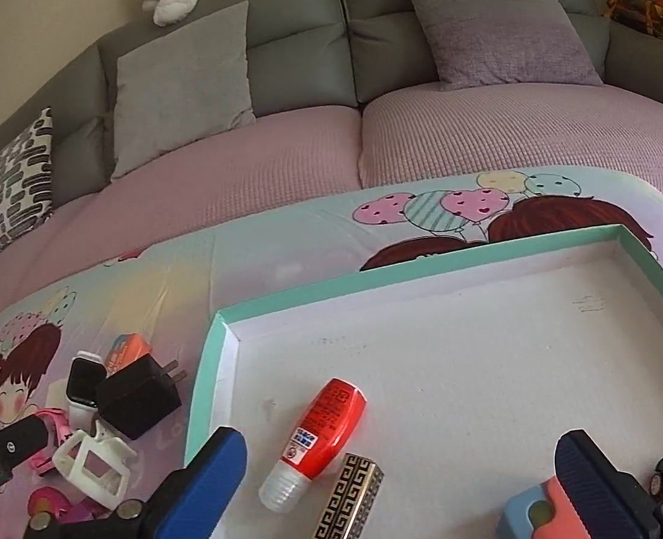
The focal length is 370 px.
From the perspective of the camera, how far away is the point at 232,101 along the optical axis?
0.792 m

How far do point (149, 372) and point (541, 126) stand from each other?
553 millimetres

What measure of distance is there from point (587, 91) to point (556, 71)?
94mm

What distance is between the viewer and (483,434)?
6.23 inches

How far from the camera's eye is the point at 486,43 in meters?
0.650

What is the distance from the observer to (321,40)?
0.856 metres

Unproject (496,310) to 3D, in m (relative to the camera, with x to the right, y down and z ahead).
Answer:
(0.102, 0.024, 0.214)

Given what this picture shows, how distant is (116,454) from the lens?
0.635 ft

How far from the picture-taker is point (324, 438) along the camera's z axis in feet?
0.539

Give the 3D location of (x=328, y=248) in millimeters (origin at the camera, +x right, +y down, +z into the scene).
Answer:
(-3, -18, 320)

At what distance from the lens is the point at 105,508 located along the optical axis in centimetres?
18.0

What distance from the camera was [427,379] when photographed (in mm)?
192

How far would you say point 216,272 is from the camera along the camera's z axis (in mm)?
341

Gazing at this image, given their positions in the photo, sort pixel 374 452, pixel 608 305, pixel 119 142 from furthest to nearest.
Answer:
pixel 119 142 > pixel 608 305 > pixel 374 452

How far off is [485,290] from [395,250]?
0.086 m

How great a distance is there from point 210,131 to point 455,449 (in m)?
0.832

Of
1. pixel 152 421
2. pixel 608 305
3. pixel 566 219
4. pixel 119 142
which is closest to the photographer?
pixel 608 305

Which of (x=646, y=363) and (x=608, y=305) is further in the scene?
(x=608, y=305)

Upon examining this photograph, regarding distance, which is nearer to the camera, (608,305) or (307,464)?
(307,464)

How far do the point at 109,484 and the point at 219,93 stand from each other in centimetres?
81.6

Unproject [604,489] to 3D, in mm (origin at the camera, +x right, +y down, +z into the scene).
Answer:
(62, 50, 57)

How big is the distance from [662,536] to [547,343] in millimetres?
160

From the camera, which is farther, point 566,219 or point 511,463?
point 566,219
